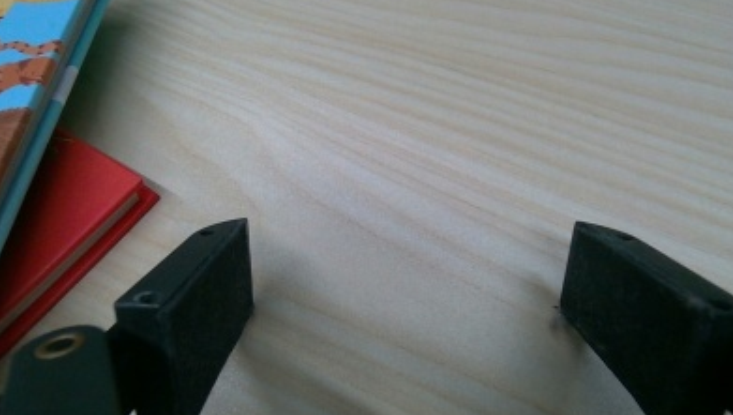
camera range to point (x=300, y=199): 12cm.
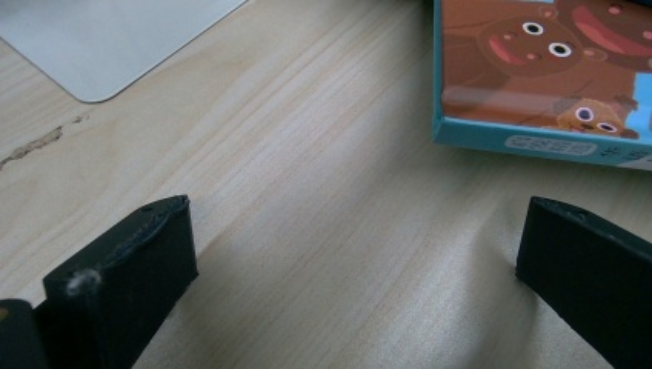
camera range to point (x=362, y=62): 13cm.
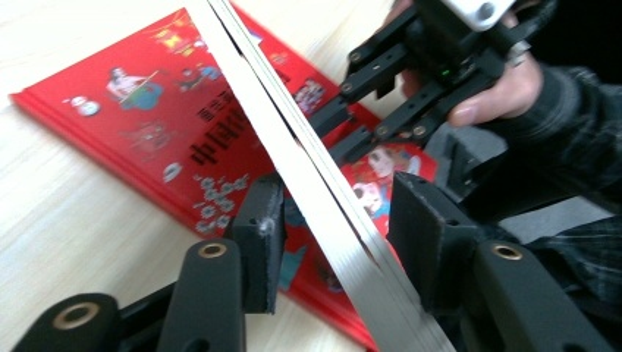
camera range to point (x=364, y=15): 38cm.
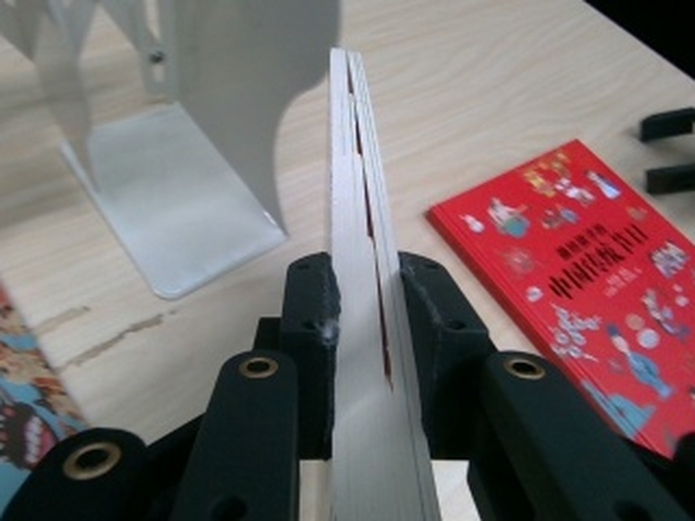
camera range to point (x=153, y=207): 28cm.
